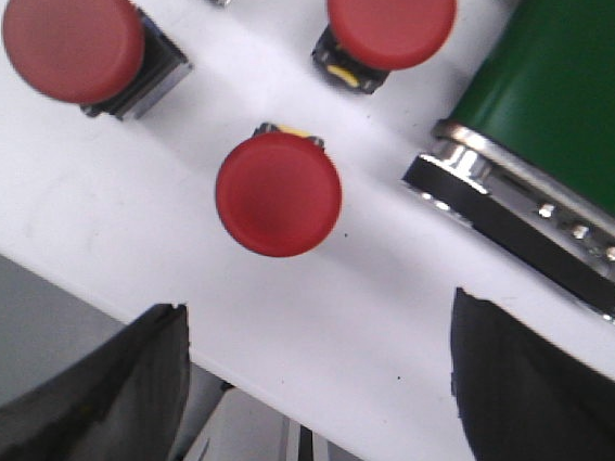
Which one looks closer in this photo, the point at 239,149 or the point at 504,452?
the point at 504,452

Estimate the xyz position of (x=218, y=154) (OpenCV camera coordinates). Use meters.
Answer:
(-0.038, -0.033, 0.230)

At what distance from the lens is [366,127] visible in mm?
230

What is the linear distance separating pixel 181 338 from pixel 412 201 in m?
0.145

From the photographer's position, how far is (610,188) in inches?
6.57

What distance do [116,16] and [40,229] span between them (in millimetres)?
117

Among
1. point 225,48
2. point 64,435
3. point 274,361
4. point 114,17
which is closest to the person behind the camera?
point 64,435

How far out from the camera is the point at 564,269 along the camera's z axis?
18.2 centimetres

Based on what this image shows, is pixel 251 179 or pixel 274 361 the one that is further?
pixel 274 361

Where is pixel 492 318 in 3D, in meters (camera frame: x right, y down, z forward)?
(0.038, 0.018, 0.109)

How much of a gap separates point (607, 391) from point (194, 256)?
184 mm

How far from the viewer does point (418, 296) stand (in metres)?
0.243

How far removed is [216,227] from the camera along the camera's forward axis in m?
0.234

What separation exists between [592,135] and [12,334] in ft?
3.522

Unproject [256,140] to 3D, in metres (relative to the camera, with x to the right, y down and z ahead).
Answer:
(-0.015, -0.027, 0.157)

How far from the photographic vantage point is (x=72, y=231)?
232 millimetres

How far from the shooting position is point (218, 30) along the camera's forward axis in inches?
8.75

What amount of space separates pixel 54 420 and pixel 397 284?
186mm

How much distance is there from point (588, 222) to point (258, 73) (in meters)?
0.140

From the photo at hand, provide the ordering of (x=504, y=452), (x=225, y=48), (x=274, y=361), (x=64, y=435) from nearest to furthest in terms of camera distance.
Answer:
(x=64, y=435)
(x=504, y=452)
(x=225, y=48)
(x=274, y=361)

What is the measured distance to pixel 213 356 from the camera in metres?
0.244

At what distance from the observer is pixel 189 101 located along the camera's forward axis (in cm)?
22.6

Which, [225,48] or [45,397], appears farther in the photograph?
[225,48]
